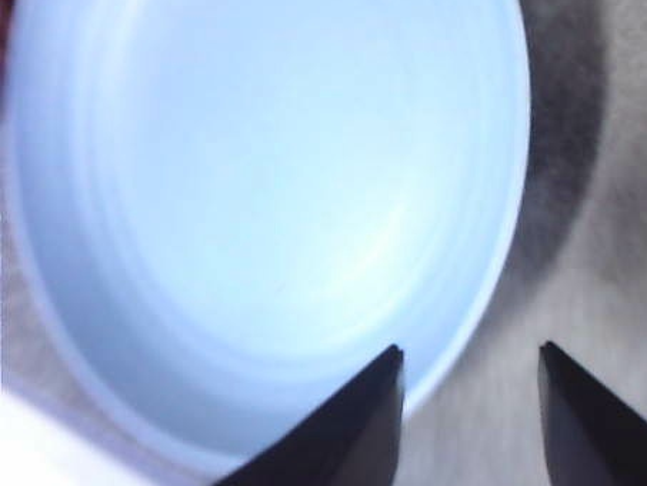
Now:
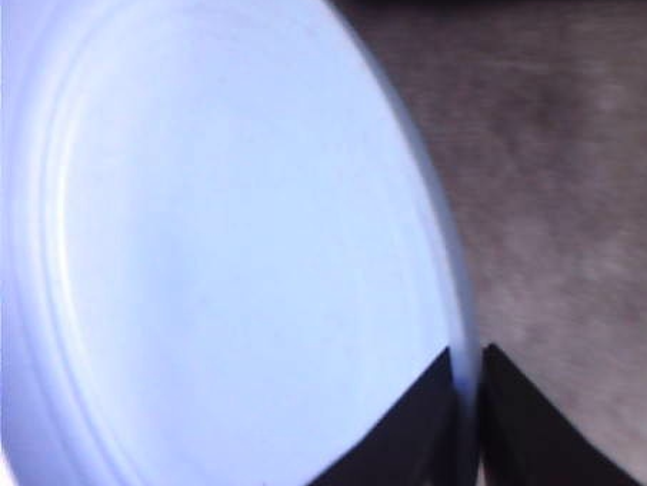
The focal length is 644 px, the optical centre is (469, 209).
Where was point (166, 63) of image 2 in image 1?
out of view
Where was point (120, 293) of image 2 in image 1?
out of view
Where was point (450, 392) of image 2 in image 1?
on the gripper
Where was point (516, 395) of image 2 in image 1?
on the gripper
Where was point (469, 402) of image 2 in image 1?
on the gripper
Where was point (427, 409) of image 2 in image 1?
on the gripper
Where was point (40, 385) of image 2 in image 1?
out of view
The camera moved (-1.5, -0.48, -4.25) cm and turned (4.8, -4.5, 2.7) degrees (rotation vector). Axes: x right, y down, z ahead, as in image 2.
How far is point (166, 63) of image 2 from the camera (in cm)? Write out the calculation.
Same point in image 1: out of view, so can't triangulate
Depth by eye: about 16.8 cm
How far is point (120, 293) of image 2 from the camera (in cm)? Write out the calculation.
Same point in image 1: out of view, so can't triangulate
Depth by eye: about 20.3 cm
